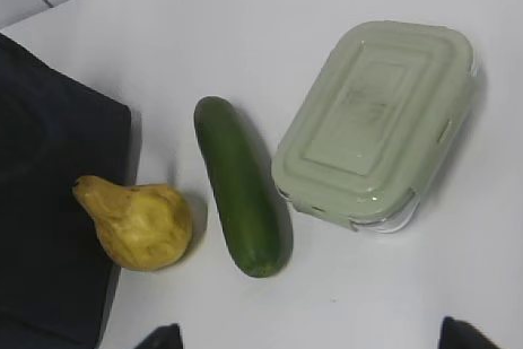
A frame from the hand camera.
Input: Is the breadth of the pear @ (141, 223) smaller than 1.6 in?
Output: No.
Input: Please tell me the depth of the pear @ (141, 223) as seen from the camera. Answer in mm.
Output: ~393 mm.
